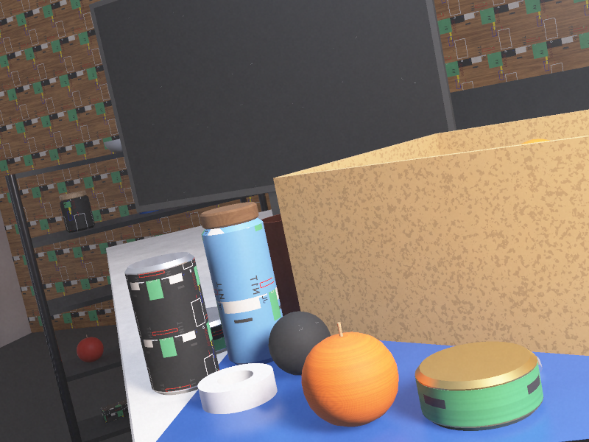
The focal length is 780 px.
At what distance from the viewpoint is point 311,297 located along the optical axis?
2.642 feet

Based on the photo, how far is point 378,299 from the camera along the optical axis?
74.1 centimetres

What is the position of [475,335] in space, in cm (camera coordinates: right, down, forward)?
(15.7, 9.9, 67.3)

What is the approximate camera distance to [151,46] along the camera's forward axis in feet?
4.227

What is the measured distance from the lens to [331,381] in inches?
21.06

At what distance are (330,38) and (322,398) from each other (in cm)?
71.4

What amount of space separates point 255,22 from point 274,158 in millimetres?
211

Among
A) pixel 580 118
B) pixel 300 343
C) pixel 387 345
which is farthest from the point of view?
pixel 580 118

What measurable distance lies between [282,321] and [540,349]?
8.60 inches

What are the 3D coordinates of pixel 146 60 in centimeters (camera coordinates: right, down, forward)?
(-24.7, -26.8, 129.9)

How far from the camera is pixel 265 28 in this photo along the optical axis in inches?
46.59

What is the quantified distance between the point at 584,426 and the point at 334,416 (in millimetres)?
164

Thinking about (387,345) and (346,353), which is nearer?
(346,353)

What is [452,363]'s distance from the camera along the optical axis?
0.548 m

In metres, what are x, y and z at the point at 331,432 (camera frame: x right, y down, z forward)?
(0.027, 0.153, 0.559)

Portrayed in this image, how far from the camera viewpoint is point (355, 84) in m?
1.134

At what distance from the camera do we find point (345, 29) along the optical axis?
112.4 cm

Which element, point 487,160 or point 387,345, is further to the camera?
point 387,345

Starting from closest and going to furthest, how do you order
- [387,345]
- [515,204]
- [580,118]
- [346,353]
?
[346,353] → [515,204] → [387,345] → [580,118]

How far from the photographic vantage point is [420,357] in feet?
2.229

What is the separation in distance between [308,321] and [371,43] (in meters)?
0.558

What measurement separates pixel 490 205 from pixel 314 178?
19.3 centimetres

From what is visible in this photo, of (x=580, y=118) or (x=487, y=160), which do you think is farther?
(x=580, y=118)
